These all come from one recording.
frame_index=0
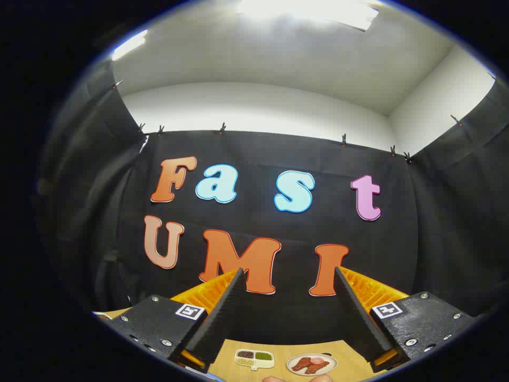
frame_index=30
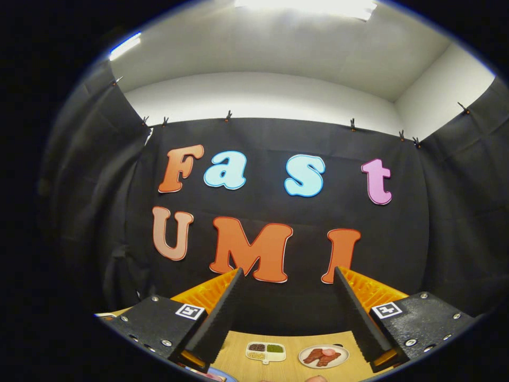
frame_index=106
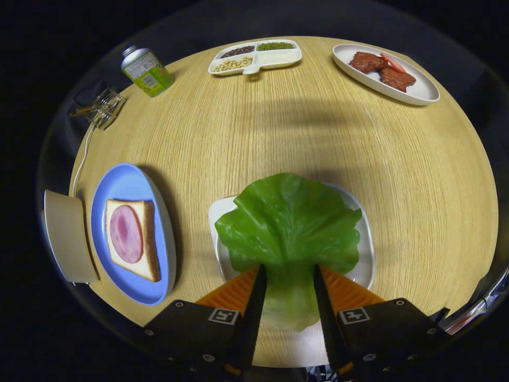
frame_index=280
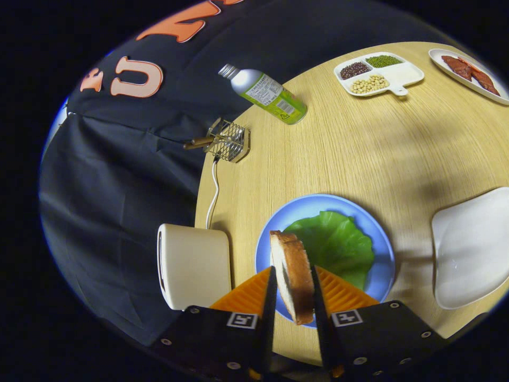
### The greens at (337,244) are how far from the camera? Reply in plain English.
From the viewpoint of this photo, the greens at (337,244) are 0.168 m away.

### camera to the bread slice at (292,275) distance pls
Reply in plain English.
The depth at the bread slice at (292,275) is 0.097 m.

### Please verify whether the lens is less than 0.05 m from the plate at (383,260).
nope

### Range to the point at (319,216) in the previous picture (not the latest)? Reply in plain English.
The point at (319,216) in the previous picture (not the latest) sits 0.128 m from the camera.

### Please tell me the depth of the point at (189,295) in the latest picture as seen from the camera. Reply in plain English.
The point at (189,295) in the latest picture sits 0.279 m from the camera.

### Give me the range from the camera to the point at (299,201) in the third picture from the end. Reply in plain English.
The estimated depth of the point at (299,201) in the third picture from the end from the camera is 0.721 m.

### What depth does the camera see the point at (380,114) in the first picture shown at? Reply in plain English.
The camera sees the point at (380,114) in the first picture shown at a depth of 2.109 m.

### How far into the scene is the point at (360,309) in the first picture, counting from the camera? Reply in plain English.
From the look of it, the point at (360,309) in the first picture is 0.066 m from the camera.

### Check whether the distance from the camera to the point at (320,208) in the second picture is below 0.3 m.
nope

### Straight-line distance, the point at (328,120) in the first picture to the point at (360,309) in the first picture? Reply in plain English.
The point at (328,120) in the first picture and the point at (360,309) in the first picture sit about 2.469 m from each other.

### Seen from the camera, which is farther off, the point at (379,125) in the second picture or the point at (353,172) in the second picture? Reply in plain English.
Comparing how far the point at (379,125) in the second picture and the point at (353,172) in the second picture are from the camera, the farther is the point at (379,125) in the second picture.

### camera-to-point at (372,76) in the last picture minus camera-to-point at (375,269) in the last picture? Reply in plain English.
Depth-wise, the point at (372,76) in the last picture exceeds the point at (375,269) in the last picture by 0.054 m.

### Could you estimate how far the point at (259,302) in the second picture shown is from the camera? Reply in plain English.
From the lens, the point at (259,302) in the second picture shown is about 0.607 m away.

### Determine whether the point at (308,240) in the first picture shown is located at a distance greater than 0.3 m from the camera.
yep

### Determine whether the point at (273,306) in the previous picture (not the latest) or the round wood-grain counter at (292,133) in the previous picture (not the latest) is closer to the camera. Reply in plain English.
Measured from the camera, the closer of the point at (273,306) in the previous picture (not the latest) and the round wood-grain counter at (292,133) in the previous picture (not the latest) is the point at (273,306) in the previous picture (not the latest).

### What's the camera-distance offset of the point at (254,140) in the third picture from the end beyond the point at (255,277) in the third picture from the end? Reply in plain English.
The depth of the point at (254,140) in the third picture from the end exceeds that of the point at (255,277) in the third picture from the end by 0.295 m.

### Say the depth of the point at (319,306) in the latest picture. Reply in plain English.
From the look of it, the point at (319,306) in the latest picture is 0.074 m from the camera.

